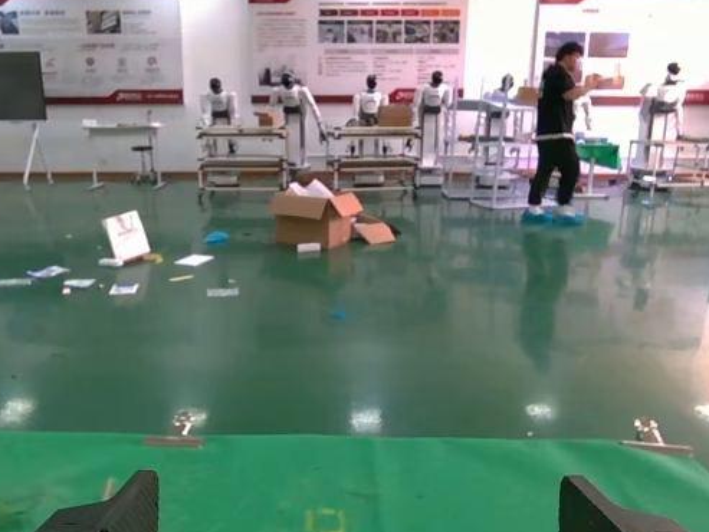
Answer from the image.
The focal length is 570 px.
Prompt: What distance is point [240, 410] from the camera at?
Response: 2.30 m

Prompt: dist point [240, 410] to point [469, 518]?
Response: 1.83 m

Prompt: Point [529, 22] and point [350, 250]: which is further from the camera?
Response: point [529, 22]

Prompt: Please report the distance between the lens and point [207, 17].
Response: 6.97 m

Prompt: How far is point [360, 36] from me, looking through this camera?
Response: 7.14 m

